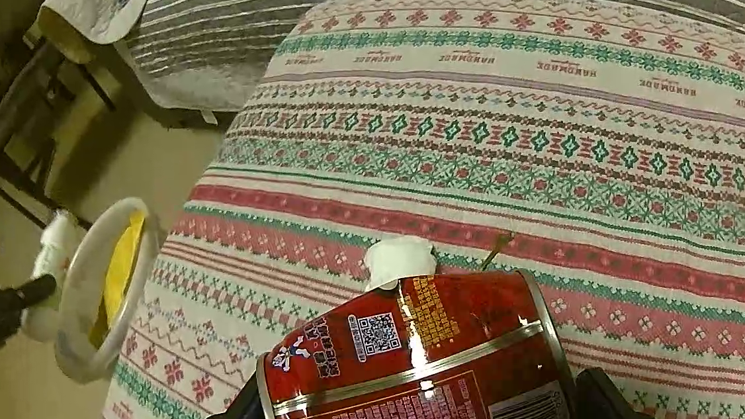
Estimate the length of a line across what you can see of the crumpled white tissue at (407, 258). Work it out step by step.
Actual span ≈ 3.4 cm
Edges: (365, 267), (435, 253)
Apparent span = √((435 − 365)² + (267 − 253)²) = 71 px
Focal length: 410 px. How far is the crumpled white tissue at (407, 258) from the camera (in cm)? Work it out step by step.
Distance = focal length × actual span ÷ apparent span = 410 × 3.4 ÷ 71 = 19.6 cm
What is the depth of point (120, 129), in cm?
99.1
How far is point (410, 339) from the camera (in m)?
0.098
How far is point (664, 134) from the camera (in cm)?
20.7
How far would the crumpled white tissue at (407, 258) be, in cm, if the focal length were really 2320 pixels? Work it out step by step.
Distance = focal length × actual span ÷ apparent span = 2320 × 3.4 ÷ 71 = 111.1 cm
